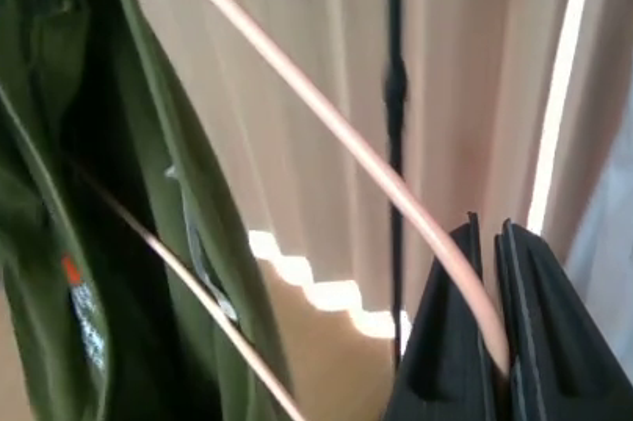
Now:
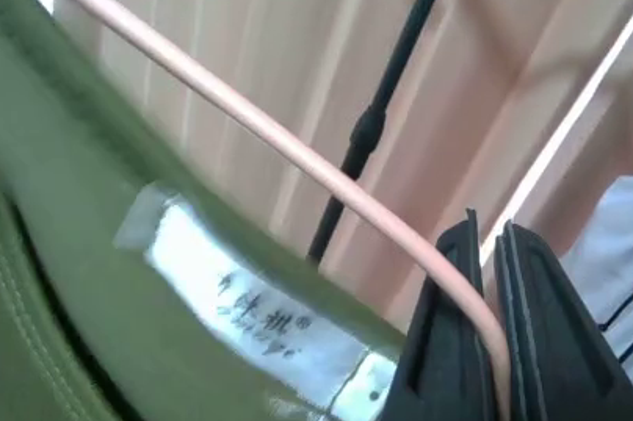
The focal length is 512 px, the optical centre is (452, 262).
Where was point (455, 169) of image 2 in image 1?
[488, 84]
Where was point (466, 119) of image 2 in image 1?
[480, 33]
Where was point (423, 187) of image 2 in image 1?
[467, 113]
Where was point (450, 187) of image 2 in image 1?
[490, 102]
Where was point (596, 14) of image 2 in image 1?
out of view
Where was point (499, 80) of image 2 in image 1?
out of view
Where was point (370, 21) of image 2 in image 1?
out of view
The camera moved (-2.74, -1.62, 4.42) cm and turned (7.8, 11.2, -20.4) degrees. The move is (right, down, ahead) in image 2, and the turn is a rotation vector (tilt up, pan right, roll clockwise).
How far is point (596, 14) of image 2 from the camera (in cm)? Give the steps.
Same point in image 1: out of view, so can't triangulate
Depth ≈ 59.3 cm
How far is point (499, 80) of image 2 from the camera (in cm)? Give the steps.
Same point in image 1: out of view, so can't triangulate
Depth ≈ 65.9 cm
